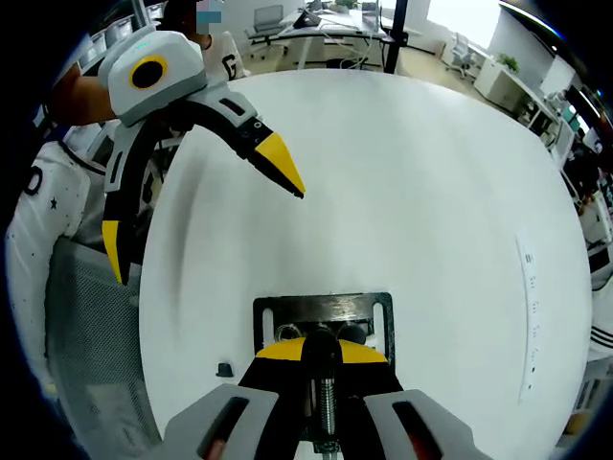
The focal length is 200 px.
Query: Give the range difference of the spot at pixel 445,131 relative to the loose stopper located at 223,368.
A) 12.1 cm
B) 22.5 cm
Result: A
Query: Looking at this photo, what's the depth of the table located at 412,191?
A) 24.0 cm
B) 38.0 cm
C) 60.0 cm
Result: A
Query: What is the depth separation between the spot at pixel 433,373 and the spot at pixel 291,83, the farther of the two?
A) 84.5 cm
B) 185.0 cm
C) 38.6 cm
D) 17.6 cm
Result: D
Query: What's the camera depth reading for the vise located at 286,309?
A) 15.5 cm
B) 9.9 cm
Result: A
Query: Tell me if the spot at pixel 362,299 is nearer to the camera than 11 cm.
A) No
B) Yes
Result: A
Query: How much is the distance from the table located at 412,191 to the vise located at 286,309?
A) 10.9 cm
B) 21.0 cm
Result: B
